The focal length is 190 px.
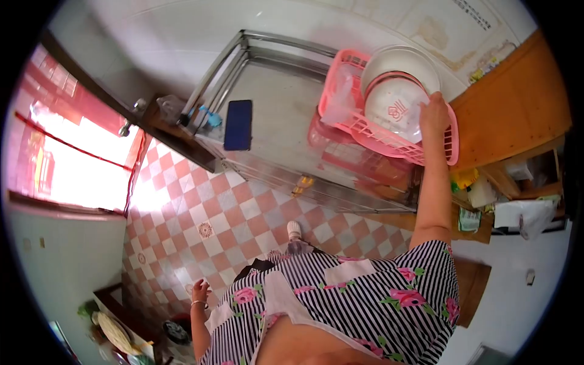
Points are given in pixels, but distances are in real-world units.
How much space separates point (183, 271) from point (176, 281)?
14.4cm

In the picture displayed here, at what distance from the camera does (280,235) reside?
4.614 feet

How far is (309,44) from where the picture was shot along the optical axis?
21.24 inches

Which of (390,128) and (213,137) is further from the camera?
(213,137)

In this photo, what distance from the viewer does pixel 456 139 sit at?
1.306 ft

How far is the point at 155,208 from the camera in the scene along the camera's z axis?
1326 millimetres

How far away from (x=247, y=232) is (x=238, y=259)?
24.6 cm

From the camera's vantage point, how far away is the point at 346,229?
56.20 inches

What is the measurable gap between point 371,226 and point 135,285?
7.951 ft

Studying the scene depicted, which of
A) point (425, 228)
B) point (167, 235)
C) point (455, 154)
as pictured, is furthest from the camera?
point (167, 235)

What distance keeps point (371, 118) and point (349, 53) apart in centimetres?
20.1

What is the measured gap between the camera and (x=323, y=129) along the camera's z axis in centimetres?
56.5

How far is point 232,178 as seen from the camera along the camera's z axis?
1447mm

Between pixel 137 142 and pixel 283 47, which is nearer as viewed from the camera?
pixel 283 47

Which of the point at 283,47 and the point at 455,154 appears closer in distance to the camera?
the point at 455,154

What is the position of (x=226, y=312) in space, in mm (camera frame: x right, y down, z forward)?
(-109, 230, 228)

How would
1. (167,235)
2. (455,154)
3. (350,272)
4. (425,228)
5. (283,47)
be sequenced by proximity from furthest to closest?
1. (167,235)
2. (283,47)
3. (455,154)
4. (425,228)
5. (350,272)

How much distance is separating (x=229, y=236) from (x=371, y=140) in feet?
4.16

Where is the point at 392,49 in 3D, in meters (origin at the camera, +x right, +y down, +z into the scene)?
(0.266, -0.329, 0.366)

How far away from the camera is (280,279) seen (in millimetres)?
298

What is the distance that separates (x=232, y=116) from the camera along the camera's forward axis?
51.3 centimetres

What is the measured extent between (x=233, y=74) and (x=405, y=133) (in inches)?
23.59

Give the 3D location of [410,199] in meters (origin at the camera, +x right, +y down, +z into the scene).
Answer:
(0.437, 0.101, 0.587)
